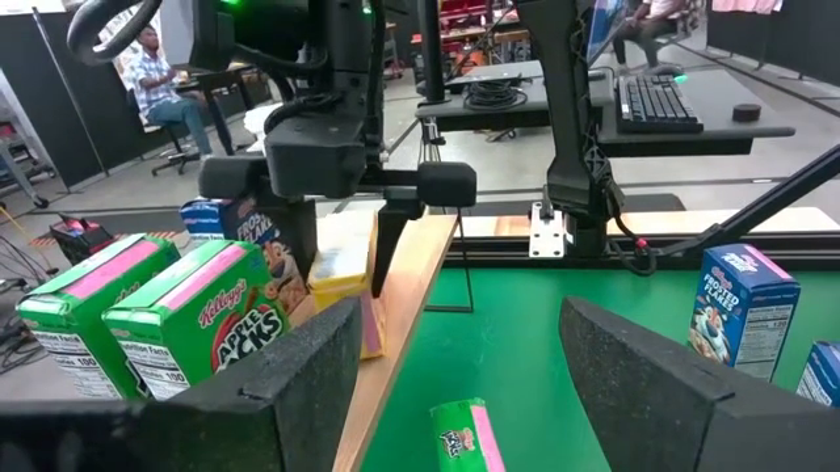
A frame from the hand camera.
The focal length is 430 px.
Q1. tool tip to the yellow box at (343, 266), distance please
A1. 20.3 centimetres

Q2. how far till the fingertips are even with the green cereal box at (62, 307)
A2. 9.4 centimetres

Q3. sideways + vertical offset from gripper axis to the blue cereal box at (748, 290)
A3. 26.9 centimetres right; 10.9 centimetres down

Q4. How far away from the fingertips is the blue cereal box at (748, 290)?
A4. 37.0 centimetres

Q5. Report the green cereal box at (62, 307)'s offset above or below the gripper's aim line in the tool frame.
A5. 5.1 centimetres down

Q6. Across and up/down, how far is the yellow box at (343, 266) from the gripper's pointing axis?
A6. 6.8 centimetres left; 6.5 centimetres down

